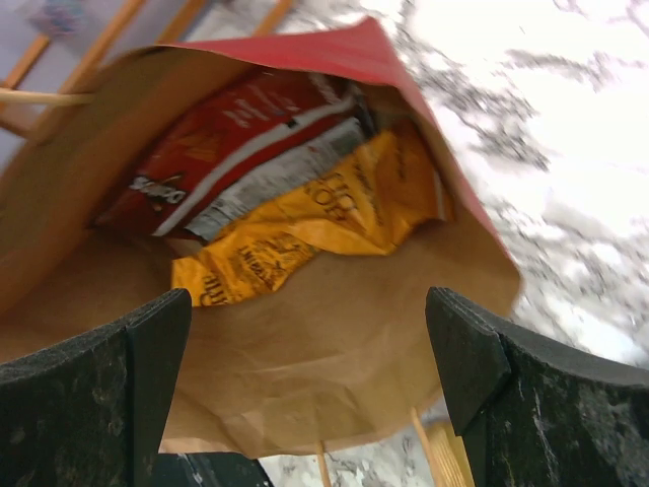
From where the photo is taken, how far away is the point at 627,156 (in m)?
0.319

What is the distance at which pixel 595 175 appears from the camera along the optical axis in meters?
0.325

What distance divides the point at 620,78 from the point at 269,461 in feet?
1.516

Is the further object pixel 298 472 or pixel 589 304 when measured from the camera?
pixel 298 472

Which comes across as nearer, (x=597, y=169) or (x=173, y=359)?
(x=173, y=359)

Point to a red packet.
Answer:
(228, 132)

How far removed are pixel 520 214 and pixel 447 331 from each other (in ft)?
0.843

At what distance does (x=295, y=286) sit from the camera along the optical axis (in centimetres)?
37.5

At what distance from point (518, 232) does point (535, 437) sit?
0.294m

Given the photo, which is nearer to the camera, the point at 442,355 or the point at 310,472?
the point at 442,355

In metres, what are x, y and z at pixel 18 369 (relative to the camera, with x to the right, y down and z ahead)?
(-0.059, 0.024, 0.076)

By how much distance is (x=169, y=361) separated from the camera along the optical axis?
127 mm

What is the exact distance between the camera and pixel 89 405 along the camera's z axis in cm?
8.3

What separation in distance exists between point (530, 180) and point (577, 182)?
1.39 inches

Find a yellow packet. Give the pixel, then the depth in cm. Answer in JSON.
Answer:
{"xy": [304, 228], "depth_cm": 34.6}

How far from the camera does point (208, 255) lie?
374 millimetres

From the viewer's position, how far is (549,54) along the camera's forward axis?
0.370 meters

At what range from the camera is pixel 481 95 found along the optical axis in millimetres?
387

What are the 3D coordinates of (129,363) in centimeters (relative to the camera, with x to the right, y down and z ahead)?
(-5.0, 3.0, 10.0)
